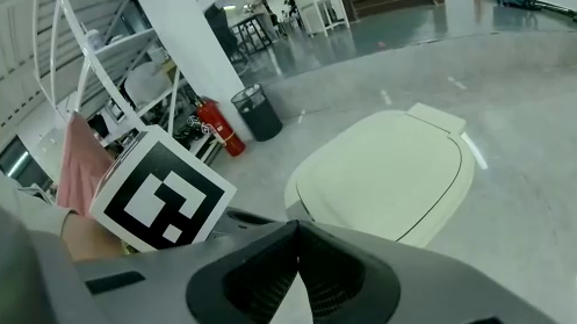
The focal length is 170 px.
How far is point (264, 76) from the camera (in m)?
1.446
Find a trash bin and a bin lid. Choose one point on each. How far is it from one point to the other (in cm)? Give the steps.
Trash bin: at (252, 105), depth ≈ 107.6 cm
Bin lid: at (376, 179), depth ≈ 22.2 cm
Difference across the image ≈ 49.1 cm
Depth difference = 107.6 - 22.2 = 85.4 cm
Straight-line distance = √(difference across the image² + depth difference²) = √(49.1² + 85.4²) = 98.5 cm
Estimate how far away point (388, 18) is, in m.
1.668
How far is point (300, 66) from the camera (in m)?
1.218
